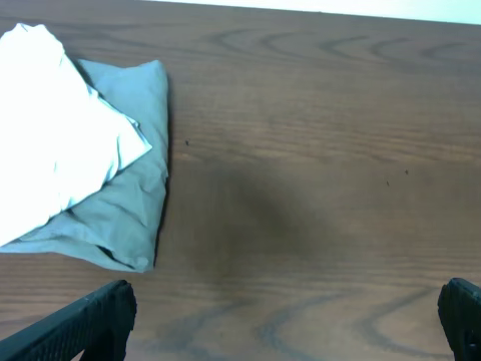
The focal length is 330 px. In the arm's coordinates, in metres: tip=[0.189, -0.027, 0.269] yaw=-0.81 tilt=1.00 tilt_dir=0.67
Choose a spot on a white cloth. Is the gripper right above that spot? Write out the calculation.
White cloth: at (51, 140)
Going straight down, the gripper lands at: (249, 350)
Error right in the picture ≈ -0.219 m
Error up in the picture ≈ 0.183 m
Picture right, in the arm's axes = (cos(yaw), sin(yaw)) = (cos(-0.81), sin(-0.81)) = (0.689, -0.724)
Picture up, in the arm's axes = (-sin(yaw), cos(yaw)) = (0.724, 0.689)
Move = error right × picture right + error up × picture up = -0.219 × (0.689, -0.724) + 0.183 × (0.724, 0.689) = (-0.018, 0.285) m
Target = tip + move = (0.189, -0.027) + (-0.018, 0.285) = (0.171, 0.258) m
Distance to move = √((-0.018)² + 0.285²) = 0.286 m
Lined up (within 0.02 m)? 0.286 ≥ 0.02, so no
